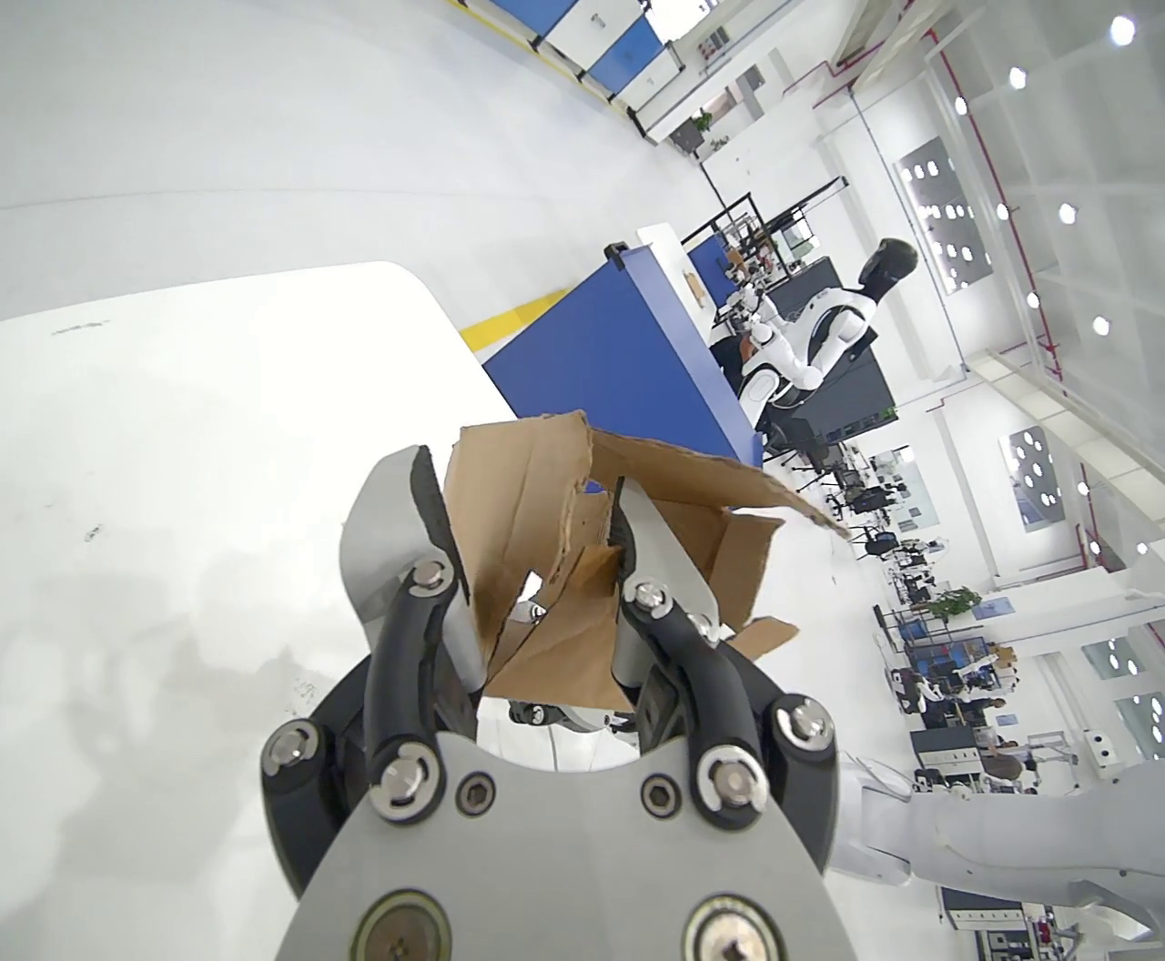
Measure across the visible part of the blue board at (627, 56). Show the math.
Physical size ≈ 71.6 cm
Opposite edges: (602, 83), (653, 31)
Size in pixels = √((653 − 602)² + (83 − 31)²) = 73 px
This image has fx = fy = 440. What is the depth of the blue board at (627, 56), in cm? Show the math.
Distance = focal length × physical size ÷ size in pixels = 440 × 71.6 ÷ 73 = 431.6 cm
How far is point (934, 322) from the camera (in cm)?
606.0
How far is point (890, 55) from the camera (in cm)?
516.6
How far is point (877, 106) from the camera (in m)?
5.603
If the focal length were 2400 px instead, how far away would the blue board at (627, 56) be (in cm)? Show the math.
Distance = focal length × physical size ÷ size in pixels = 2400 × 71.6 ÷ 73 = 2354.0 cm
